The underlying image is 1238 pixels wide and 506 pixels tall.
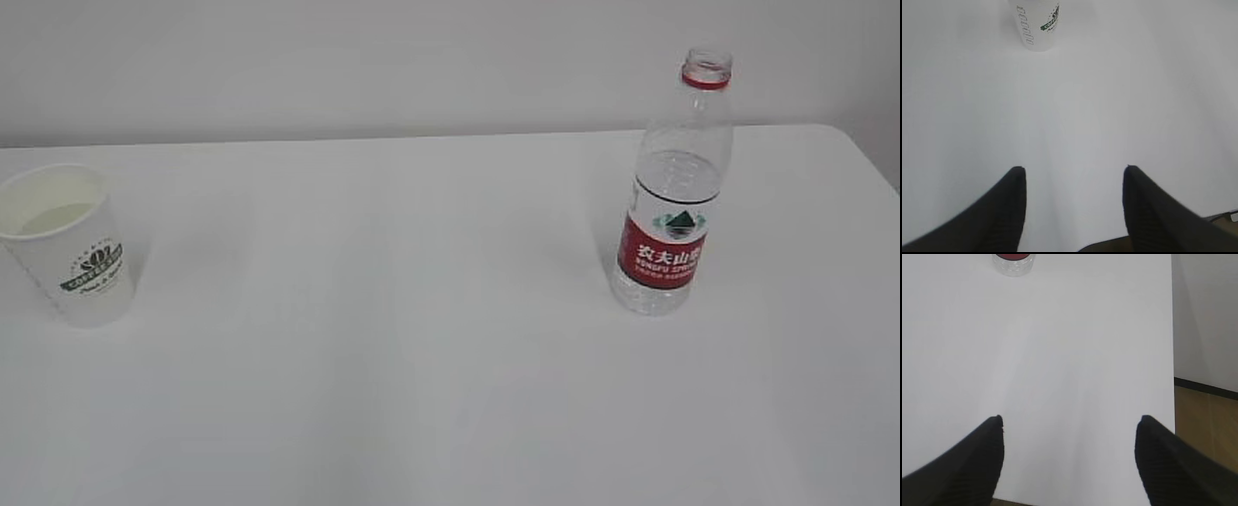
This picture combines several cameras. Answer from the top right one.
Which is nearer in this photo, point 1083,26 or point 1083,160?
point 1083,160

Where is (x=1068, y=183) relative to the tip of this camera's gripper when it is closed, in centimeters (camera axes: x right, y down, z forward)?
(-0.5, 4.9, 21.0)

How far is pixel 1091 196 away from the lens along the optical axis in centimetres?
32.3

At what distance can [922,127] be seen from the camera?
36.5cm

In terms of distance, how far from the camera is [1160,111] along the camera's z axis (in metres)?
0.38

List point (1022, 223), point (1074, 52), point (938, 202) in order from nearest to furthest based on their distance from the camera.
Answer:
point (1022, 223)
point (938, 202)
point (1074, 52)

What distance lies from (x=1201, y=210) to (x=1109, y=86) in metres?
0.20

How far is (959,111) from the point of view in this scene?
0.38 m

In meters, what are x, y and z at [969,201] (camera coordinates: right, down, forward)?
(-0.123, 0.103, 0.320)

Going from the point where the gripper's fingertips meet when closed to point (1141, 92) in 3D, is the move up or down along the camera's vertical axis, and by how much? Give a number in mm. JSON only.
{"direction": "up", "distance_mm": 73}

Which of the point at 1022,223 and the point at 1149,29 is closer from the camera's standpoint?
the point at 1022,223

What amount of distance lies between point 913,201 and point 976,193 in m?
0.07

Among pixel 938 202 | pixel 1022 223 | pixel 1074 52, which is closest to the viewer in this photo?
pixel 1022 223

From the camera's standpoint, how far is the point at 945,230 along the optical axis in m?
0.07

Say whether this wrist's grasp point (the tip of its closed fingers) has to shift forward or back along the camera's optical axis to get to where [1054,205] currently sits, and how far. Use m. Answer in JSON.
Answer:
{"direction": "forward", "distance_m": 0.197}

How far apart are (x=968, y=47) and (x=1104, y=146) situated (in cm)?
27.7

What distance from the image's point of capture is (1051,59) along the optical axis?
0.42 metres

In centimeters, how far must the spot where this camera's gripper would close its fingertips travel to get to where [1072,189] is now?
21.4

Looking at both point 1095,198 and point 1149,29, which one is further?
point 1149,29

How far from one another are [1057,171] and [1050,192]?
0.093ft

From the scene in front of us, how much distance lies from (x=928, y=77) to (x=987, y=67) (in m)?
0.09

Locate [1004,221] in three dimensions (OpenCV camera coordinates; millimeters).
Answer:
(-22, 35, 87)

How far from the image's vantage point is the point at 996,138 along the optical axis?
0.36 meters

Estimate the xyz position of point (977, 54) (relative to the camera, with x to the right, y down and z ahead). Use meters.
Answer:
(-0.152, -0.104, 0.426)

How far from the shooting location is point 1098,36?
1.464ft

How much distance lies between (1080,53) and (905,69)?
0.28 meters

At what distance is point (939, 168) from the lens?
0.34m
